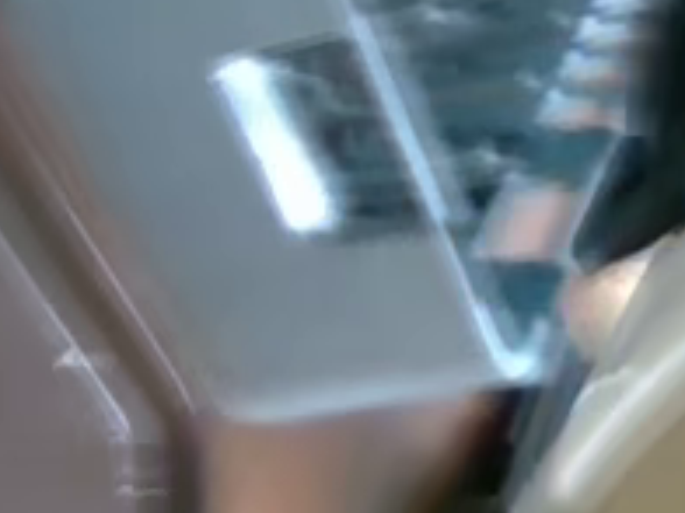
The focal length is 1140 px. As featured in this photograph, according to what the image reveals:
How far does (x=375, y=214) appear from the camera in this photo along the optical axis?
332mm

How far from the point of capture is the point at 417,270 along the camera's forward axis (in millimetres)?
338

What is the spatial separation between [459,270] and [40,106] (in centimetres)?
12.4

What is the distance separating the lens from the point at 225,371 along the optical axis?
0.385m

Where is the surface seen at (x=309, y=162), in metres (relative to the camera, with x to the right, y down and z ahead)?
(-0.008, -0.027, 0.331)

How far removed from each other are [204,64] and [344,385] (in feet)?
0.376

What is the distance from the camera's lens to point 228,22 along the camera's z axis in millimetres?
306

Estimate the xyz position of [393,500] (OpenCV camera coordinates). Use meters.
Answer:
(0.022, 0.096, 0.466)

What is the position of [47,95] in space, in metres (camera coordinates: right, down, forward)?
(-0.078, -0.045, 0.337)

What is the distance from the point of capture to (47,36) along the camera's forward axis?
1.068ft

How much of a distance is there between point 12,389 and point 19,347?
0.036 ft

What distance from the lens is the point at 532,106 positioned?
1.506 feet

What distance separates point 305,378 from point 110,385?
0.058m

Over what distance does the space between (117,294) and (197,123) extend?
0.061m

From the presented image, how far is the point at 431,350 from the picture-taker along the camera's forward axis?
1.164 feet

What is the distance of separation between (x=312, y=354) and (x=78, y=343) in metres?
0.067

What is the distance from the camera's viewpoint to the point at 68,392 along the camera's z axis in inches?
13.44

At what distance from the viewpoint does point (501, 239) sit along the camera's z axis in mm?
402
